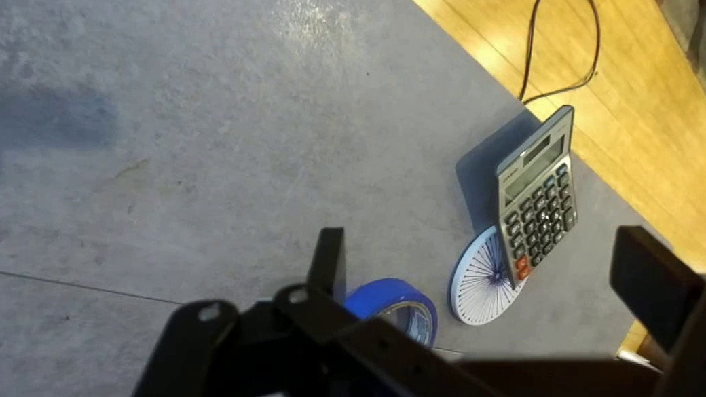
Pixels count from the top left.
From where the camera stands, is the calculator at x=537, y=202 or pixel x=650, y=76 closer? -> The calculator at x=537, y=202.
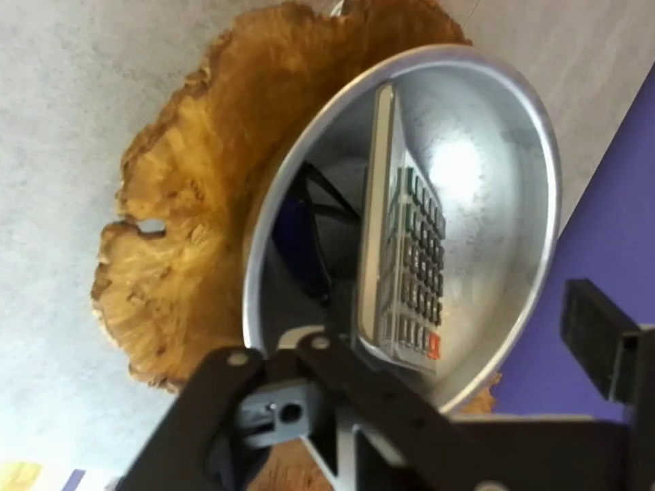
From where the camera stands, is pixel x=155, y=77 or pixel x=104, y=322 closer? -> Pixel x=104, y=322.
